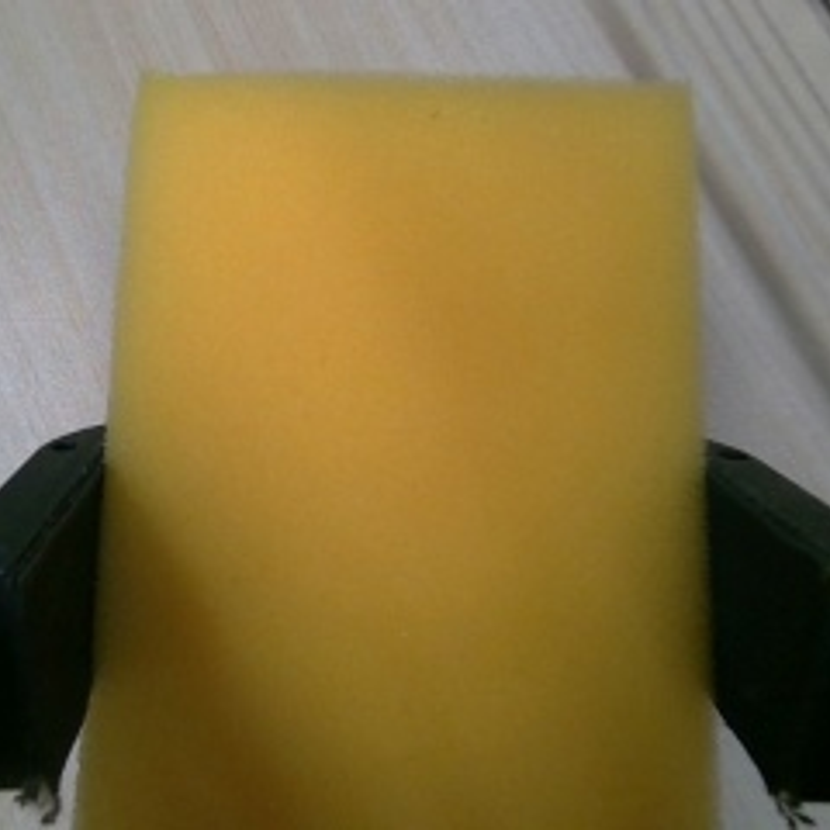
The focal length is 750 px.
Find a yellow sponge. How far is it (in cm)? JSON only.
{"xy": [406, 430], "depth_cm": 8.3}
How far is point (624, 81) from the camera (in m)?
0.142
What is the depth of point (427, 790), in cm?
7.9
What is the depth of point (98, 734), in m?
0.083
